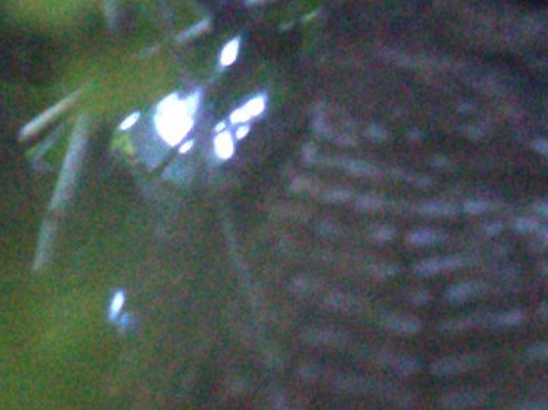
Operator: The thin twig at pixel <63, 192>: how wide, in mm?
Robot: 9
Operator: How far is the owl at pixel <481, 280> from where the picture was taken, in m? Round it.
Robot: 1.76
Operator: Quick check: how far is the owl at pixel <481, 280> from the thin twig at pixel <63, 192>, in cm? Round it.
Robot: 21
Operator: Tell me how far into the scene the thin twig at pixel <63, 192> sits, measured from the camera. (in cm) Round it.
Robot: 186
